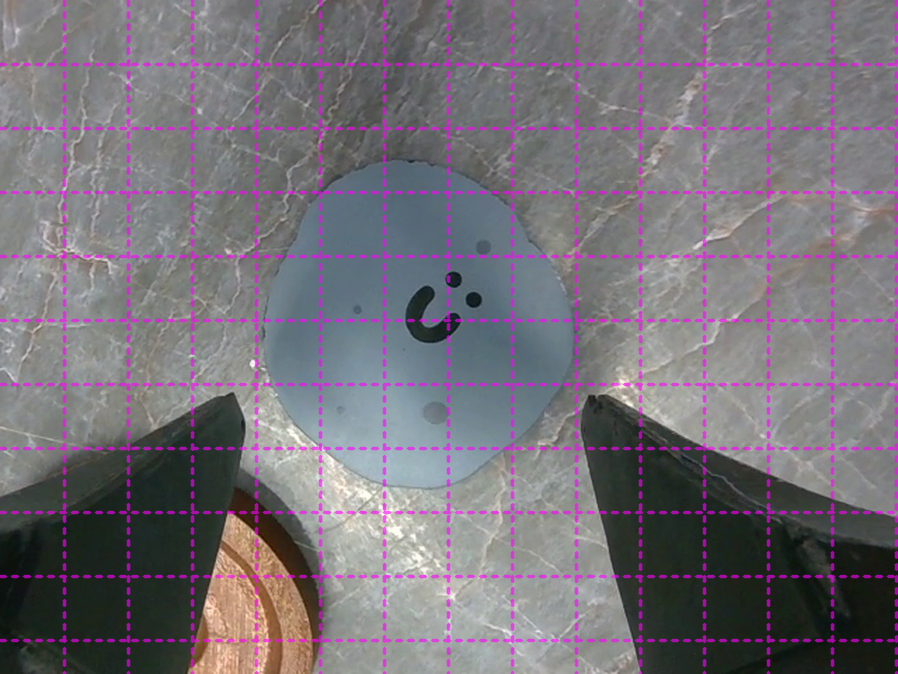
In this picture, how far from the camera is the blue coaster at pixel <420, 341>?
0.166 metres
